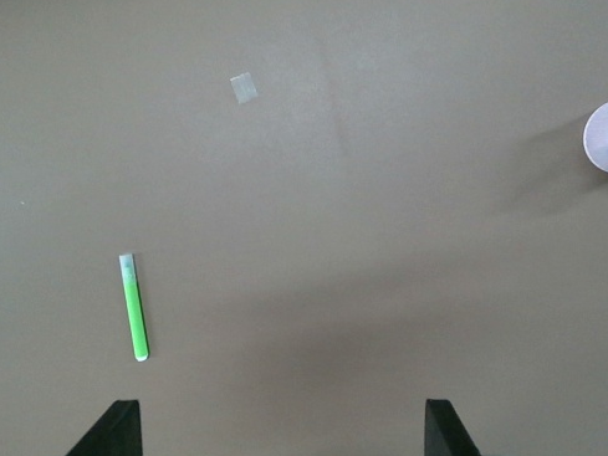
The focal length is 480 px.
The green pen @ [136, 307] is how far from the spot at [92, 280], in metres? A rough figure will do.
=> 0.06
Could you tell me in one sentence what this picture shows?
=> A plain grey-brown surface seen from above holds a slim green stick with a pale end, a small pale square patch, and a whitish round object cut off at the right edge, with two dark gripper fingertips at the bottom.
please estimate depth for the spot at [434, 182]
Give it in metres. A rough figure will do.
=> 0.55
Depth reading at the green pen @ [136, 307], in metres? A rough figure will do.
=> 0.59
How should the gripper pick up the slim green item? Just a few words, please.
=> Pinch gently across its middle
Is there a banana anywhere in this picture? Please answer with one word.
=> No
